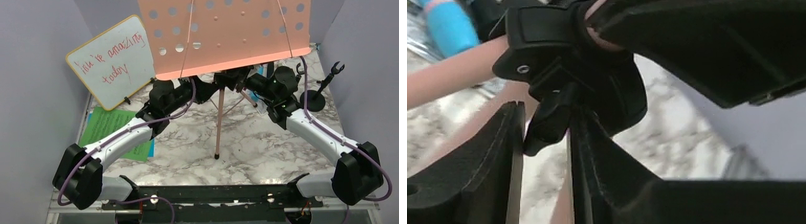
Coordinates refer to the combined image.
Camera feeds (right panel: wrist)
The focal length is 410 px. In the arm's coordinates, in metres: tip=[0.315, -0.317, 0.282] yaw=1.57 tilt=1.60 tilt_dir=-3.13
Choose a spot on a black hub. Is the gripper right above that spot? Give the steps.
Black hub: pixel (562, 51)
Where the gripper would land: (546, 113)
Error right in the picture ≈ -0.013 m (measured in the arm's xy plane; from this camera angle, the point appears right of the landing spot)
Error up in the picture ≈ 0.002 m
Picture right, in the arm's axes = (cos(yaw), sin(yaw)) = (cos(1.57), sin(1.57)) = (0.001, 1.000)
Picture up, in the arm's axes = (-sin(yaw), cos(yaw)) = (-1.000, 0.001)
Move = error right × picture right + error up × picture up = -0.013 × (0.001, 1.000) + 0.002 × (-1.000, 0.001) = (-0.002, -0.013) m
New position = tip + move = (0.315, -0.317) + (-0.002, -0.013) = (0.313, -0.330) m
Length of the move = √((-0.002)² + (-0.013)²) = 0.013 m
Lined up (within 0.02 m)? 0.013 < 0.02, so yes
